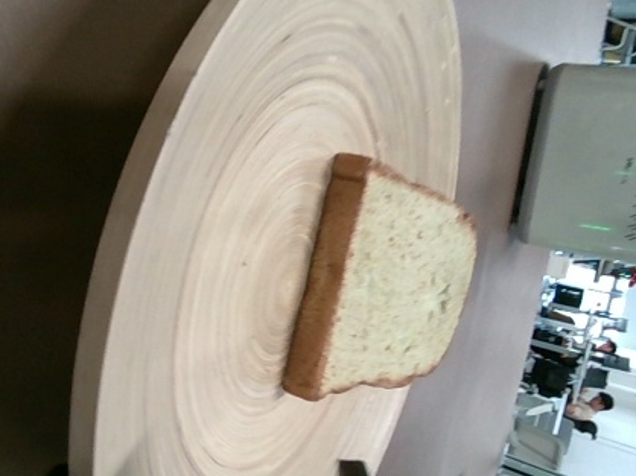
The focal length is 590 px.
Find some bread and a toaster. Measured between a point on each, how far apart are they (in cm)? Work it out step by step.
Bread: at (390, 280), depth: about 30.7 cm
Toaster: at (604, 166), depth: about 72.8 cm
Difference across the image: about 39.1 cm
Depth difference = 72.8 - 30.7 = 42.1 cm
Straight-line distance = sqrt(difference across the image^2 + depth difference^2) = sqrt(39.1^2 + 42.1^2) = 57.5 cm
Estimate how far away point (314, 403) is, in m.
0.307
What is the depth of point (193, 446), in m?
0.206
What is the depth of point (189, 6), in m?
0.193
